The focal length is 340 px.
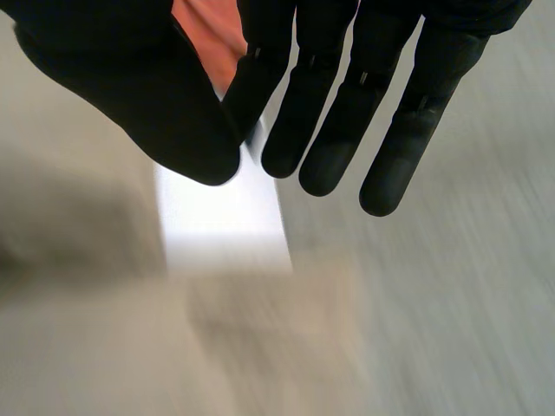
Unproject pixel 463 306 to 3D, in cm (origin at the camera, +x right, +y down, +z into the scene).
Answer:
(29.8, 16.0, 53.5)

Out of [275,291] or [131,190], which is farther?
[275,291]

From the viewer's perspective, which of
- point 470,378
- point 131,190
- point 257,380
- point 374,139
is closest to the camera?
point 131,190

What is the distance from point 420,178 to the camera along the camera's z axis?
0.615 metres

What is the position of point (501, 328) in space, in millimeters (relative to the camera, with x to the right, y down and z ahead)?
(341, 186, 507)

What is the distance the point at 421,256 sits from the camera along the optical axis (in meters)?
0.579

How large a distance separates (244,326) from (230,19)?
0.431 meters

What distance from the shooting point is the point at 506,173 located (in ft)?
1.840

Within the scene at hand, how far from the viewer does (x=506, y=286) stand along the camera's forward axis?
519 mm

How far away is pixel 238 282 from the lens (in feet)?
1.451

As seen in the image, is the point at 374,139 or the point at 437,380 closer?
the point at 437,380

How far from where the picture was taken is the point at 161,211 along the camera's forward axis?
334 millimetres

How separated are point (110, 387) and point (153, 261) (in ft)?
0.349

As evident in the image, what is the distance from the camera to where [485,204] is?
0.561 meters

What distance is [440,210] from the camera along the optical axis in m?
0.587

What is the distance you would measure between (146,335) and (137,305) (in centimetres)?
2.6

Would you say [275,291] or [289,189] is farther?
[289,189]

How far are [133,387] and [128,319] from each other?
1.92 inches

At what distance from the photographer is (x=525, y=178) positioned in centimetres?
54.7

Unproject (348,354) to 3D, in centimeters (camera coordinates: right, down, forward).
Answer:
(12.6, 25.6, 58.4)

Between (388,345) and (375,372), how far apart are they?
4.9 centimetres

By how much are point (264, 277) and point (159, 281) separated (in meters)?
0.238

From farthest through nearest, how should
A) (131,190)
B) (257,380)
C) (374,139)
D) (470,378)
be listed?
(374,139)
(470,378)
(257,380)
(131,190)
